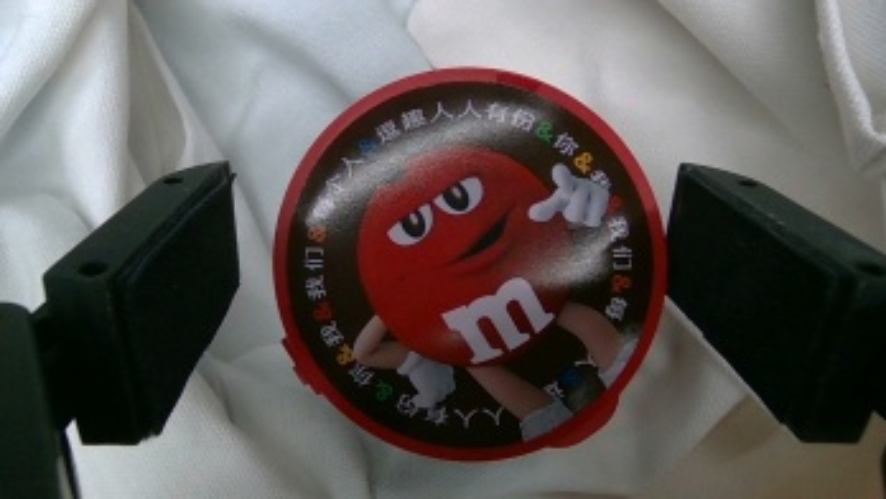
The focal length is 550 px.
Question: Tell me how far into the scene the round red candy tin sits, measured from the camera. I need it in mm.
Answer: About 87 mm.

Question: Would the round red candy tin go between two walls 28 mm apart?
Answer: No.

